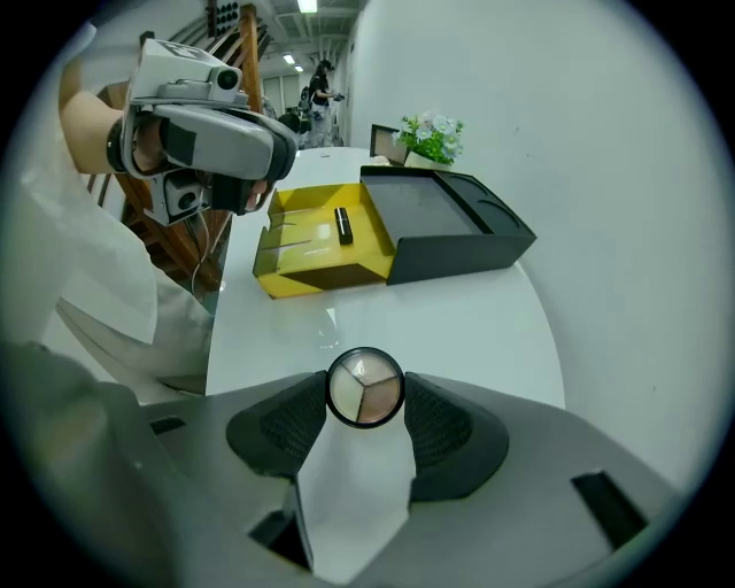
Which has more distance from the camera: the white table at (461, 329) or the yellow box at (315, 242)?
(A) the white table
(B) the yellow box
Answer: B
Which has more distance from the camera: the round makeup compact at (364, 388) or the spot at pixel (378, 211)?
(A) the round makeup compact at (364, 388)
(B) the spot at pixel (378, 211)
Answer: B
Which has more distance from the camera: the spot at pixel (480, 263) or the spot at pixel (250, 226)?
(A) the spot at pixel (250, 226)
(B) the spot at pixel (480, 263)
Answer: A
